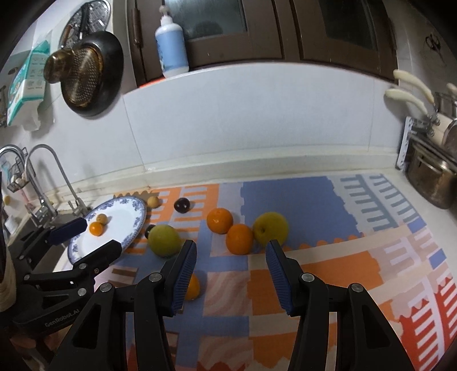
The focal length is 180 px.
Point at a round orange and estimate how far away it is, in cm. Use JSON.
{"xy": [219, 219], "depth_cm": 25.2}
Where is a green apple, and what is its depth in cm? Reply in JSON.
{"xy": [270, 226], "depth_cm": 21.3}
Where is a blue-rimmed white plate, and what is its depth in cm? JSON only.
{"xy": [126, 213], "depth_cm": 33.6}
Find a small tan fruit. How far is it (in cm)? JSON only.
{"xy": [153, 201], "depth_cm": 33.4}
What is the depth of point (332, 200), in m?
0.291
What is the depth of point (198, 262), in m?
0.227
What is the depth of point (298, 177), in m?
0.358
